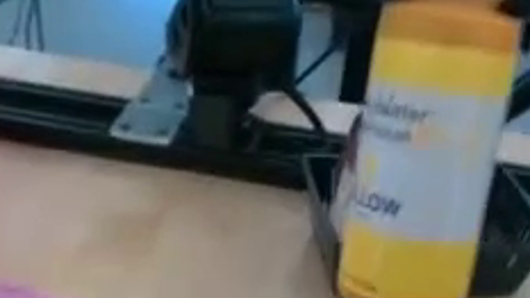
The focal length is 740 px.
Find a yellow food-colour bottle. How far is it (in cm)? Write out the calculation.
Position in the image: (446, 46)
Opposite edges: (373, 60), (509, 88)
Size in the image = √((509 − 373)² + (88 − 60)²) = 139 px
Real size ≈ 3.4 cm
Depth = focal length × real size ÷ size in the image = 740 × 3.4 ÷ 139 = 18.1 cm
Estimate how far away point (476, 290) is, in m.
0.50
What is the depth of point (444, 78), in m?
0.17
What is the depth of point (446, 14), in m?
0.17
